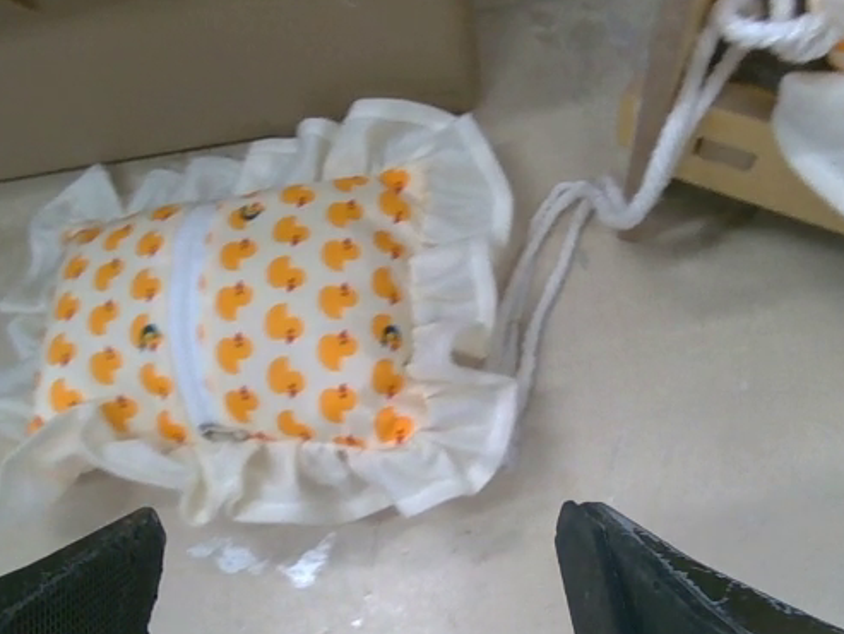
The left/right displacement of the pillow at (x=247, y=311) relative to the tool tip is 6.0 cm to the left.
